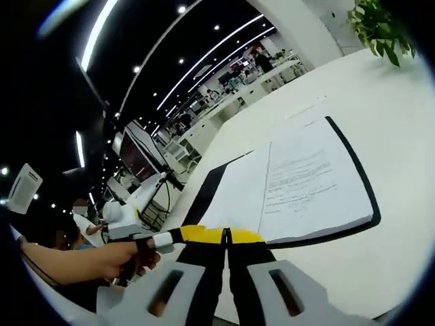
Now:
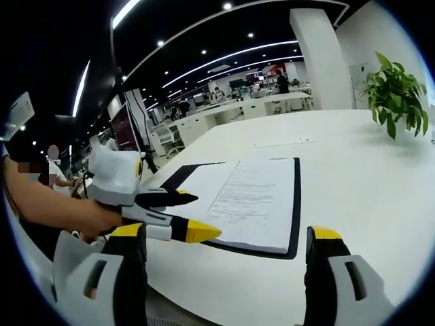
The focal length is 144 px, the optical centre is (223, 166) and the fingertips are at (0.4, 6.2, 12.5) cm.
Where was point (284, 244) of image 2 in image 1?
[368, 210]
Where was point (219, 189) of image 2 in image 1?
[264, 179]
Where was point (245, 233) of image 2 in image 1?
[320, 217]
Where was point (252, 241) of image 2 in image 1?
[332, 222]
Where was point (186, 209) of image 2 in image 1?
[236, 215]
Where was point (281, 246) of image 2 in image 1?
[366, 213]
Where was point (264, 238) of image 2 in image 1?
[345, 213]
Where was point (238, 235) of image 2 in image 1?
[313, 222]
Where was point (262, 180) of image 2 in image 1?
[306, 151]
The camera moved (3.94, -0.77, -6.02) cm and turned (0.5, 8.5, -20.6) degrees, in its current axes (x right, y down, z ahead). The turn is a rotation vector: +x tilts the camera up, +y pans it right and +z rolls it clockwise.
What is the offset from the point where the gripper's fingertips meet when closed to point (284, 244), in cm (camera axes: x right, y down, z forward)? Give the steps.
Same point in image 1: (368, 210)
Lens distortion: too large to triangulate
Depth ≈ 18.9 cm
Right of the camera ≈ 9.7 cm
Down from the camera ≈ 12.3 cm
Offset = (right, down, depth) - fingertips = (9.7, 12.3, 18.9) - (0.4, 6.2, 12.5) = (9.3, 6.1, 6.4) cm
Between the fingers? no
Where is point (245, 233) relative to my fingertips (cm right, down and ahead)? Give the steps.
Same point in image 1: (320, 217)
Lens distortion: too large to triangulate
Depth ≈ 23.3 cm
Right of the camera ≈ 3.9 cm
Down from the camera ≈ 11.9 cm
Offset = (right, down, depth) - fingertips = (3.9, 11.9, 23.3) - (0.4, 6.2, 12.5) = (3.5, 5.7, 10.8) cm
Between the fingers? no
